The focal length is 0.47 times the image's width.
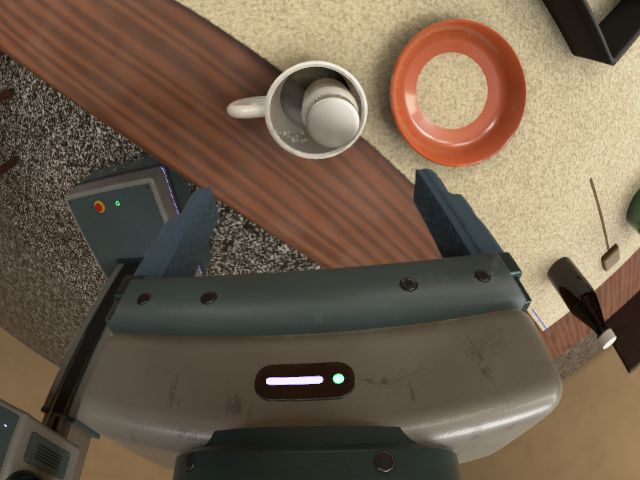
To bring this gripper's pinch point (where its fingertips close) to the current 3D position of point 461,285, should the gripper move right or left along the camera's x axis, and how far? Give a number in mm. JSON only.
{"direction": "right", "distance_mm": 39}

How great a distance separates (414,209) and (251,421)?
0.321 m

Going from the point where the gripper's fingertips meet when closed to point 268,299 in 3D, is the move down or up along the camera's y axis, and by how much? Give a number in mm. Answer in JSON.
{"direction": "down", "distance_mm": 40}

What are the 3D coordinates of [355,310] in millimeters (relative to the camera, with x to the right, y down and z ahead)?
(8, 16, 67)

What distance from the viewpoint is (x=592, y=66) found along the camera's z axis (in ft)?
0.682

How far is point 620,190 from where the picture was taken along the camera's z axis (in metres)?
0.304

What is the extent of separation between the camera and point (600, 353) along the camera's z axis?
2446 millimetres

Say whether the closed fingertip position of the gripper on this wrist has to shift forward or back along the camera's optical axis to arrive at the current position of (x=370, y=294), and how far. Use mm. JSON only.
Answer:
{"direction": "back", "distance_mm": 91}

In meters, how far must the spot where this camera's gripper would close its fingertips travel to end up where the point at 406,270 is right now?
0.096

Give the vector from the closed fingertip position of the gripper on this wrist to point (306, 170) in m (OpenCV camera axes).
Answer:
(-0.010, -0.045, 0.144)

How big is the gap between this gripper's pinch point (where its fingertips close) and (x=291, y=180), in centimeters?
15.7

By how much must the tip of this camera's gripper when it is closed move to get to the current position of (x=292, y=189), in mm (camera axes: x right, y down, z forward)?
(-26, -28, 157)

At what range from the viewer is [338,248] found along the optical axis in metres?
0.368

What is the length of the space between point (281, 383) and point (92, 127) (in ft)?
4.485

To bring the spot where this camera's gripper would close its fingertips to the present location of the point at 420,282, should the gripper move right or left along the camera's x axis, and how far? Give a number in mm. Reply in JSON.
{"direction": "right", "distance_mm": 28}

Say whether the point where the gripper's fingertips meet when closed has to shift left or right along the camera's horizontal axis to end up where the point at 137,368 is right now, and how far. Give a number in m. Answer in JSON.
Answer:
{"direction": "left", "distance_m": 0.037}

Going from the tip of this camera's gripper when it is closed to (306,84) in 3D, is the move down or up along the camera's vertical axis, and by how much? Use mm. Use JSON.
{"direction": "up", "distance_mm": 112}

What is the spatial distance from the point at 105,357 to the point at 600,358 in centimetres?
448.4

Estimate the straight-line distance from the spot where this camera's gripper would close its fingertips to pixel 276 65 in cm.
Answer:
14.9

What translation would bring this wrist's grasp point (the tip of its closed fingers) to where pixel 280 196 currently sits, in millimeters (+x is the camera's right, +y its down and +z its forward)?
(-39, -21, 162)
